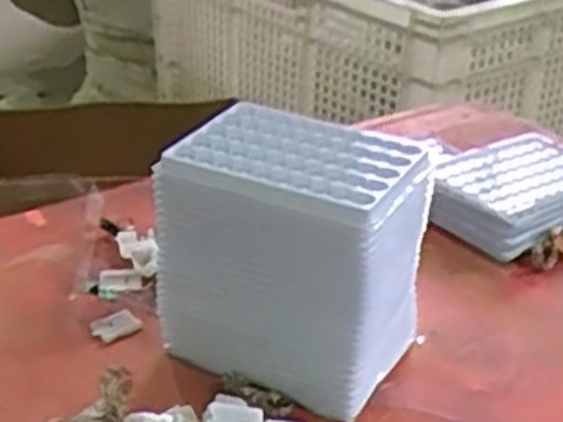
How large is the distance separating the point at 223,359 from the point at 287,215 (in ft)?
0.36

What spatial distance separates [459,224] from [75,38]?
6.044 ft

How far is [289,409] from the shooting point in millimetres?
506

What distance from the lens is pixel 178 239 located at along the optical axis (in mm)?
517

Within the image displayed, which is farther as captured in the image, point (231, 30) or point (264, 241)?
point (231, 30)

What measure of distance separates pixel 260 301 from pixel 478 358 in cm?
15.1

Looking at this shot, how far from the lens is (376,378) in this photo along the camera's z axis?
20.34 inches

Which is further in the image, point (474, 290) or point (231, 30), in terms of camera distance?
point (231, 30)

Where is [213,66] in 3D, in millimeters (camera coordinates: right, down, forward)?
(-115, -247, 1586)

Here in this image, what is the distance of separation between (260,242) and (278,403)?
93 millimetres

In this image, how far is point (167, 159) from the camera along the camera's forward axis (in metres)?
0.50

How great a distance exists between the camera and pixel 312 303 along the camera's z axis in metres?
0.49

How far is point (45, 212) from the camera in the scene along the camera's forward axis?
2.300 feet

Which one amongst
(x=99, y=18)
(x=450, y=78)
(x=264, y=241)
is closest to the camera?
(x=264, y=241)

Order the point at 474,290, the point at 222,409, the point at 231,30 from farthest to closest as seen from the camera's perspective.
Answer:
the point at 231,30, the point at 474,290, the point at 222,409

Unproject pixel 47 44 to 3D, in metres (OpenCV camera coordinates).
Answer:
(-0.578, -0.410, 2.300)

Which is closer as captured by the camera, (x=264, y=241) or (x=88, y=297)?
(x=264, y=241)

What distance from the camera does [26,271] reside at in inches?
24.31

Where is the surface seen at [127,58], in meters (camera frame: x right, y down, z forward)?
(-0.325, -0.323, 1.966)

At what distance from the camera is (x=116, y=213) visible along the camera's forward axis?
2.297ft

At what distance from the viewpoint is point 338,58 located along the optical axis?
1.33 m

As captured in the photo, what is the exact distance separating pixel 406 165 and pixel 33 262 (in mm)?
275

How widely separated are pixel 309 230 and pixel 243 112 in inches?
4.20
